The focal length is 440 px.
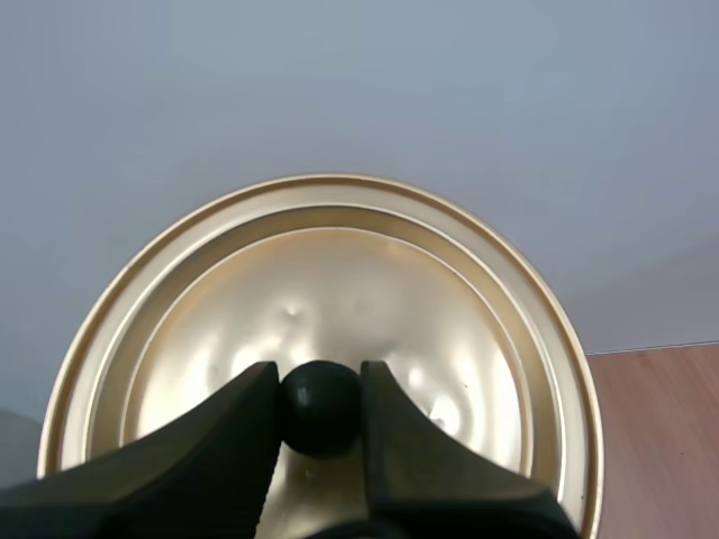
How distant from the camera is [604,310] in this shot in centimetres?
38.3

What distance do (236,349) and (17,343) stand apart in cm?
29.3

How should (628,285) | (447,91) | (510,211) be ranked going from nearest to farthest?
(447,91) → (510,211) → (628,285)

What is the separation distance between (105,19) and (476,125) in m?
0.160

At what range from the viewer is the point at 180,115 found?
0.195 m

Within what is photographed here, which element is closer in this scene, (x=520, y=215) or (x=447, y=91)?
(x=447, y=91)

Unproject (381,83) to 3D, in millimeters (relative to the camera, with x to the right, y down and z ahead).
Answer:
(6, -80, 188)

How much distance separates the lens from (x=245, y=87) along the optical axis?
0.187 meters

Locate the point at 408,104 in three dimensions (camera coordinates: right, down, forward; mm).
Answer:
(18, -73, 196)

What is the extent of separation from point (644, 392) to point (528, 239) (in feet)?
0.913

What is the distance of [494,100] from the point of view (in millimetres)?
195

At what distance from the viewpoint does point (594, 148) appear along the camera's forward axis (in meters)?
0.222

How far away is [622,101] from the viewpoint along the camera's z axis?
0.652 ft

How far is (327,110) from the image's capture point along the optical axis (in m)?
0.197

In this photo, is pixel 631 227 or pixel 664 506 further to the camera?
pixel 664 506

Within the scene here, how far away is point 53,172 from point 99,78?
0.058 meters

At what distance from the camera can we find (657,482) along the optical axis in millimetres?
394
